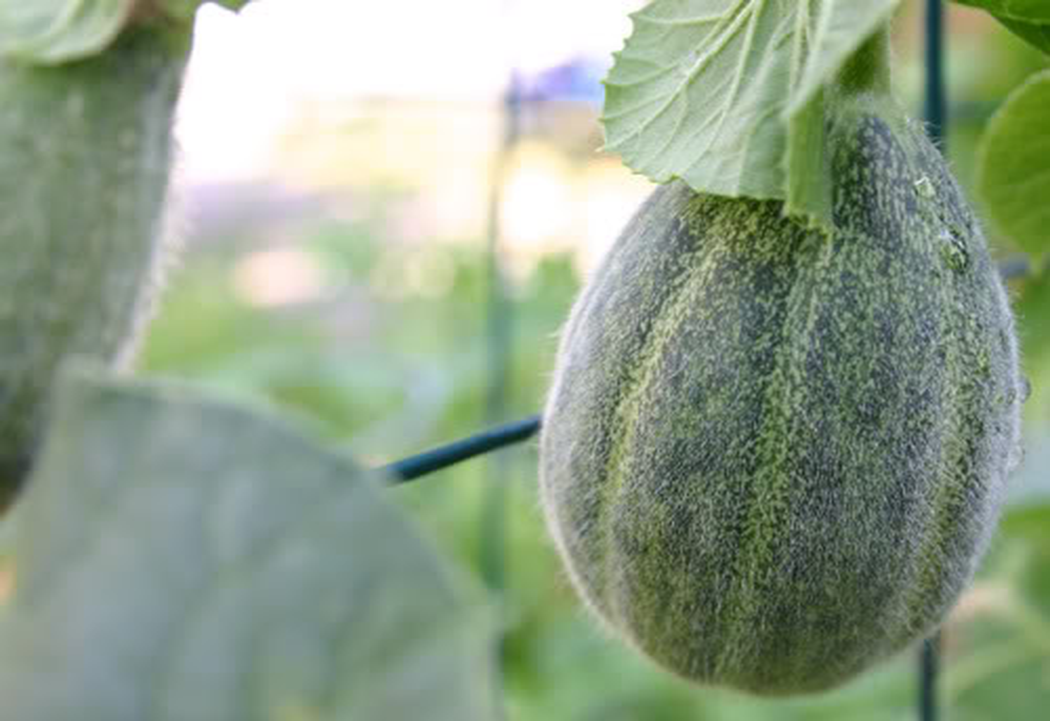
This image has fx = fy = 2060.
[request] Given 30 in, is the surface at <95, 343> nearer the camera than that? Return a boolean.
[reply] true
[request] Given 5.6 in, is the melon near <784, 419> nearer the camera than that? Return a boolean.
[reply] false
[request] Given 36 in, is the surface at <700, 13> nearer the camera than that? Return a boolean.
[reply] true
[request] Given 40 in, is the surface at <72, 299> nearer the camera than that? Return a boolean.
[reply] true
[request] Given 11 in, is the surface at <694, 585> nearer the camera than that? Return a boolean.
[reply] false
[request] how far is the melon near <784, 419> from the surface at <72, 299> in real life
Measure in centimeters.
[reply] 16.3 cm
